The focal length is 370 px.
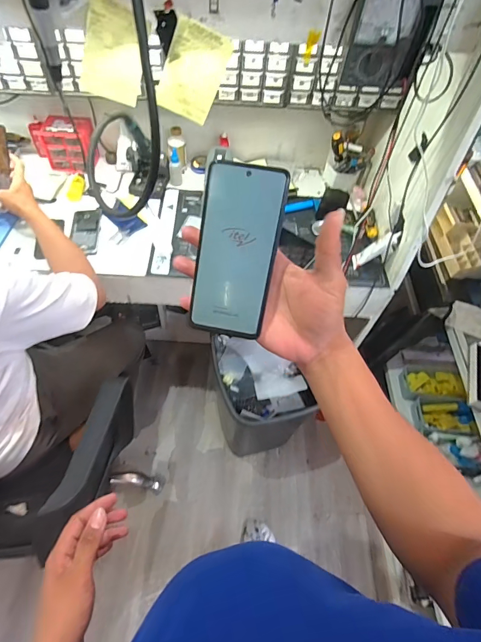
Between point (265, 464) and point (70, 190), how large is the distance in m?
1.170

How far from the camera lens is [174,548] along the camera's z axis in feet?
4.209

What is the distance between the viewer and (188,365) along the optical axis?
1.684m

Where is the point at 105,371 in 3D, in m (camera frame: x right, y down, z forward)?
(-0.375, 0.139, 1.005)

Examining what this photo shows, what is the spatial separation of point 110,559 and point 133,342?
0.750 m

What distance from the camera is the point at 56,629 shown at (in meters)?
0.335

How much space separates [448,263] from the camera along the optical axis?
1238 mm

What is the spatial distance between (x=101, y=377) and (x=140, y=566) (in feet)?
2.356

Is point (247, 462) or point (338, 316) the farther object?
point (247, 462)

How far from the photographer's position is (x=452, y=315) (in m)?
1.098

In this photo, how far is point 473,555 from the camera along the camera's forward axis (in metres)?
0.327

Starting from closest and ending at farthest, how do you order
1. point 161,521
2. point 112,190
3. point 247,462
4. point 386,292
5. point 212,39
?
point 212,39
point 386,292
point 112,190
point 161,521
point 247,462

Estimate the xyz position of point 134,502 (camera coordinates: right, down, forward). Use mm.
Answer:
(-380, 651, 1303)

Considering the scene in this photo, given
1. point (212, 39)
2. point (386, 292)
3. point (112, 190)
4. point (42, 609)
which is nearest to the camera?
point (42, 609)

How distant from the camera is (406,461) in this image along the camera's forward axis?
0.361 metres

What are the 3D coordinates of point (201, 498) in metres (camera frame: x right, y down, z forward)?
(-0.146, 0.663, 1.372)

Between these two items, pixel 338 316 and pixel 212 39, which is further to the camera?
pixel 212 39

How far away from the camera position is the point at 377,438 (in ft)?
1.206

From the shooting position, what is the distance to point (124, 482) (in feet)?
4.293

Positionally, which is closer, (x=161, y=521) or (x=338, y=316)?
(x=338, y=316)

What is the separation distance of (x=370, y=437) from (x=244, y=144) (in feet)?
3.428

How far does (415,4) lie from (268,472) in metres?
1.372

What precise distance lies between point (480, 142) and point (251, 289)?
1171 mm
